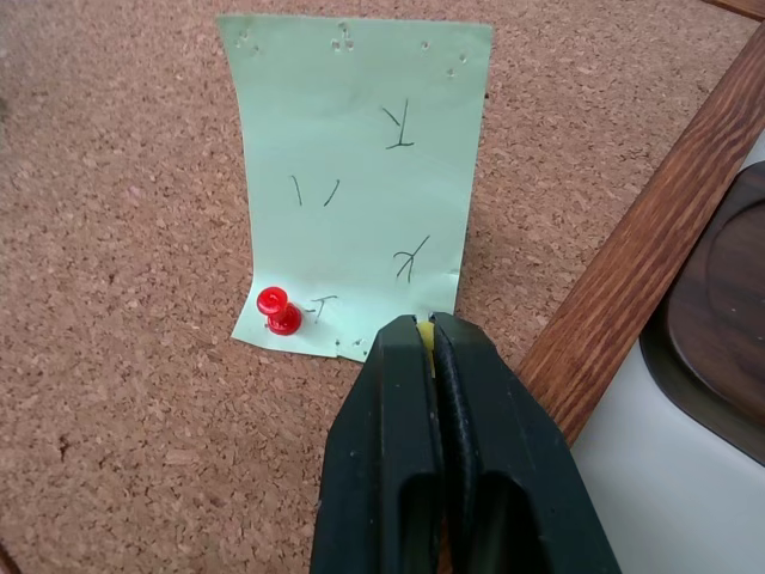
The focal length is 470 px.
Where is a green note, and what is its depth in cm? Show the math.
Location: (357, 191)
Opposite edges: (247, 185), (471, 194)
Span in pixels = √((471 - 247)² + (194 - 185)²) = 224 px
Real span ≈ 4.9 cm
Distance = focal length × real span / span in pixels = 470 × 4.9 / 224 = 10.3 cm
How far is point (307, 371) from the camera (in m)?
0.11
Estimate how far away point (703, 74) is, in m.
0.15
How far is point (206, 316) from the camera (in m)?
0.11
